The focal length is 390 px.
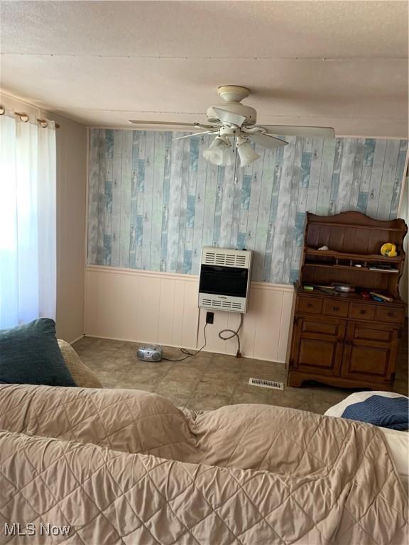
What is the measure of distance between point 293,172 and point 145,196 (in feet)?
5.14

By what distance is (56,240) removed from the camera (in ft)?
12.4

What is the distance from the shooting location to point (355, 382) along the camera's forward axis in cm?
353

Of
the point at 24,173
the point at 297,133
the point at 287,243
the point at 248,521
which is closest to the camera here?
the point at 248,521

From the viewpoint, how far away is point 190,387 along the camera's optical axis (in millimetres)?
3523

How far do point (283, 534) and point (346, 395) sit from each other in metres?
2.75

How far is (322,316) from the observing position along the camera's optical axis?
3.51m

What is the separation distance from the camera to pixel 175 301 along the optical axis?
436cm

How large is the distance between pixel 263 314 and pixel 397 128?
2111 millimetres

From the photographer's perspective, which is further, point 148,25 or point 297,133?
point 297,133

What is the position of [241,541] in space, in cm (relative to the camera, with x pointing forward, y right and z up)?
(105, 10, -72)

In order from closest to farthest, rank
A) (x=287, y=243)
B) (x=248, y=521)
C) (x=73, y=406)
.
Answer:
1. (x=248, y=521)
2. (x=73, y=406)
3. (x=287, y=243)

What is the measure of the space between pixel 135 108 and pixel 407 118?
207cm

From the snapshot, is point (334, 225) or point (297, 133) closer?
point (297, 133)

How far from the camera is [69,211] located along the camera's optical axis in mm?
4051

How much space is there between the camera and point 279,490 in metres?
1.08

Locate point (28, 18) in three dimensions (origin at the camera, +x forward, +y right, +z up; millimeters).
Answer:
(1612, -720, 1043)

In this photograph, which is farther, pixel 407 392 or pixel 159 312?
pixel 159 312

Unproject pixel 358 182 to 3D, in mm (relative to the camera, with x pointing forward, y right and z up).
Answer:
(3811, 1496, 870)

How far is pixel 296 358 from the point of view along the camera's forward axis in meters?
3.60

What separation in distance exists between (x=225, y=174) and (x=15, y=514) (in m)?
3.45

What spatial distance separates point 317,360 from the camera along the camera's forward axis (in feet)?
11.7

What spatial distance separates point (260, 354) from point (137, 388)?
1.44 meters
